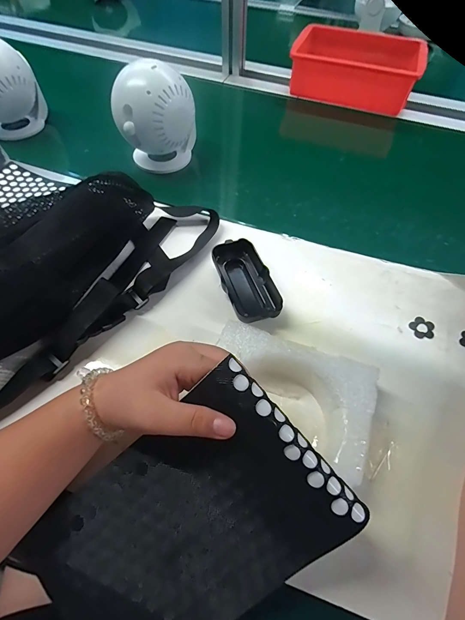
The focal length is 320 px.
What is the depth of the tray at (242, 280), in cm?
36.9
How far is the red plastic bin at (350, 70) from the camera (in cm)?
65.9
